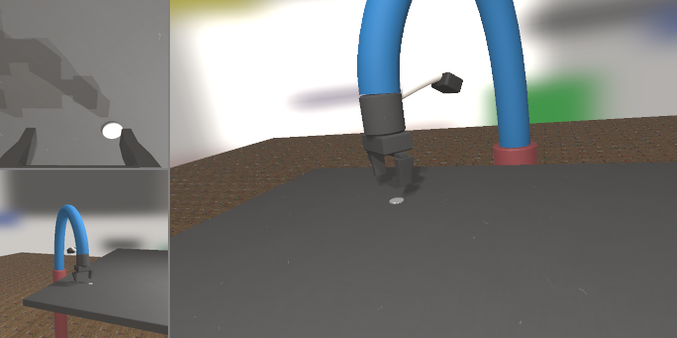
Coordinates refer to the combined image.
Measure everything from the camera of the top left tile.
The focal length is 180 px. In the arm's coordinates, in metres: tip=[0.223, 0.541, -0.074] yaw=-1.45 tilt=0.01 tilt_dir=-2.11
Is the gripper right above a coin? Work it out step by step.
Coin: pixel (112, 130)
Spot straight below the gripper: (79, 119)
Error right in the picture ≈ 0.036 m
Error up in the picture ≈ -0.013 m
Picture right, in the arm's axes = (cos(yaw), sin(yaw)) = (cos(-1.45), sin(-1.45)) = (0.121, -0.993)
Picture up, in the arm's axes = (-sin(yaw), cos(yaw)) = (0.993, 0.121)
Move = error right × picture right + error up × picture up = 0.036 × (0.121, -0.993) + (-0.013) × (0.993, 0.121) = (-0.009, -0.037) m
Target = tip + move = (0.223, 0.541) + (-0.009, -0.037) = (0.214, 0.504) m
Length of the move = √((-0.009)² + (-0.037)²) = 0.038 m
Lined up (within 0.02 m)? 0.038 ≥ 0.02, so no
